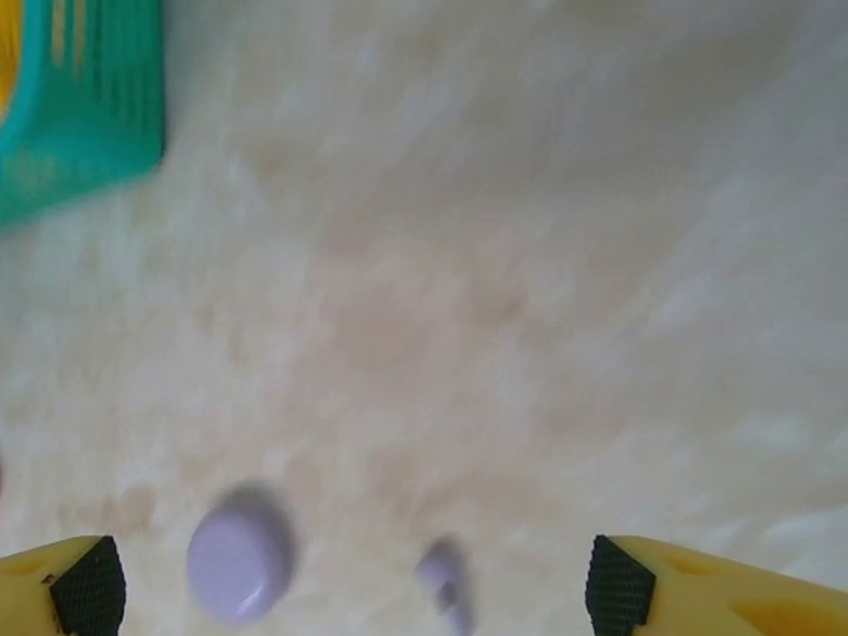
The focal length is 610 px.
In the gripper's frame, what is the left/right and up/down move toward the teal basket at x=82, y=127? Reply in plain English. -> Shift 12.2 centimeters left and 3.8 centimeters up.
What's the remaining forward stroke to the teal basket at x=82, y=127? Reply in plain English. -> 21.9 centimeters forward.
